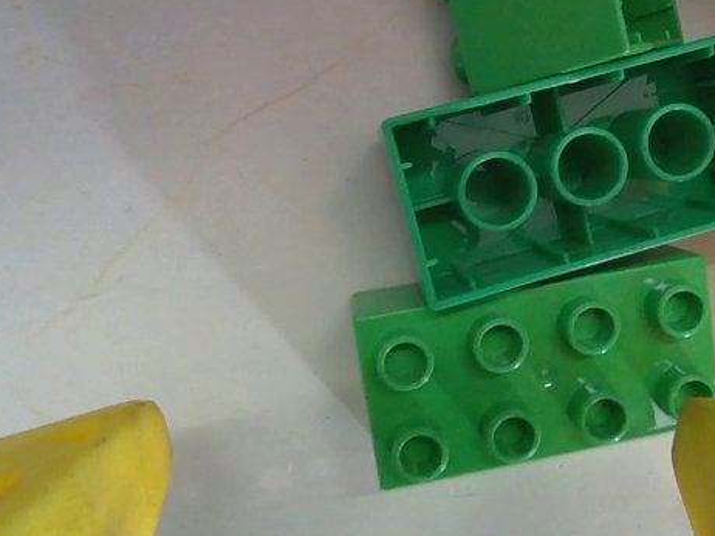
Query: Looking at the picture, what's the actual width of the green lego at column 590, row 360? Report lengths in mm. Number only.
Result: 31
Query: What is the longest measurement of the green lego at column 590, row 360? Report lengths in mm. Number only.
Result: 63
